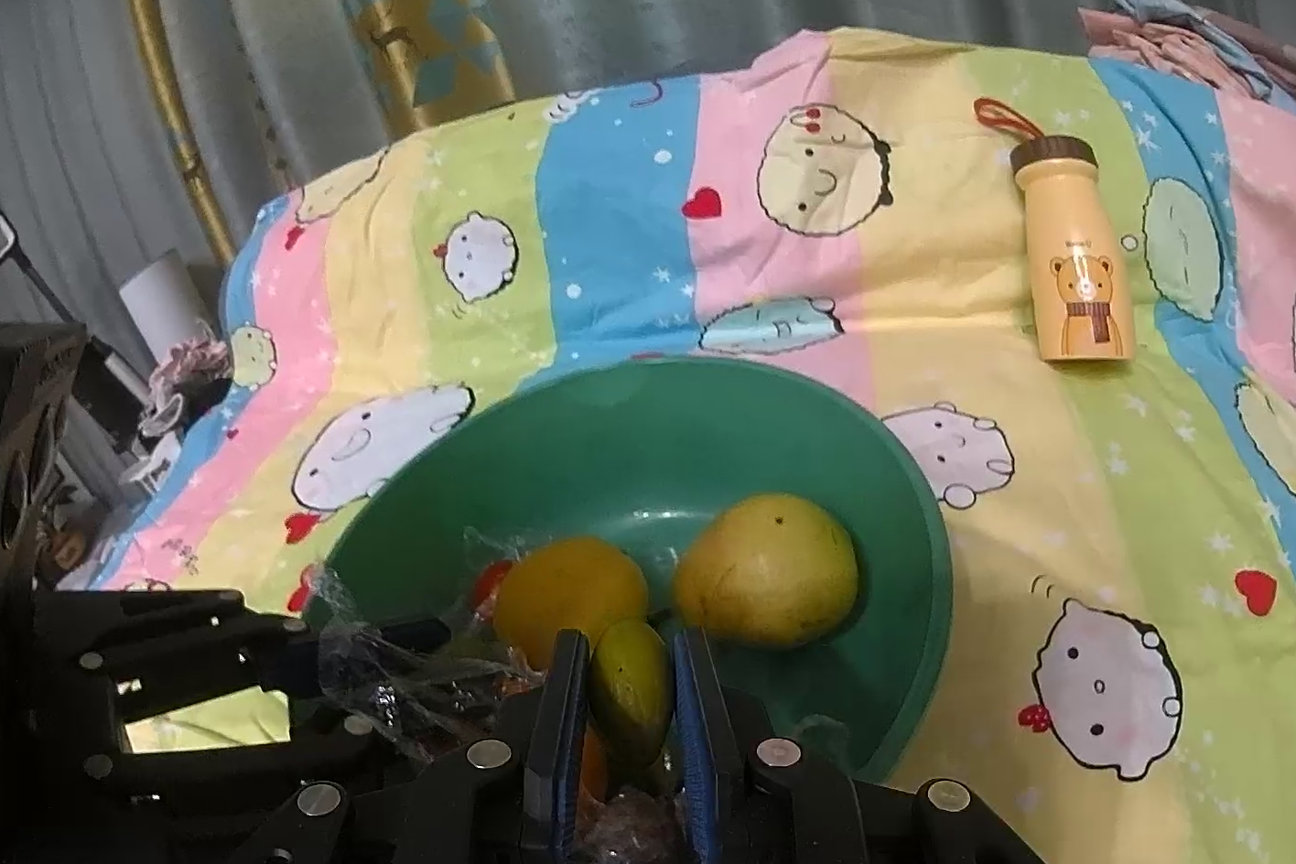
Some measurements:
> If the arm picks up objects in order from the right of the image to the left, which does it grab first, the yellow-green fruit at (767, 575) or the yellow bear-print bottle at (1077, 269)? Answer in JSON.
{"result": "the yellow bear-print bottle"}
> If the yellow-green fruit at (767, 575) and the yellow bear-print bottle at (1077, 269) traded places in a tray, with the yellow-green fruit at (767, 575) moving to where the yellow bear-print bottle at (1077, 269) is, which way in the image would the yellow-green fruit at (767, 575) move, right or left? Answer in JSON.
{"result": "right"}
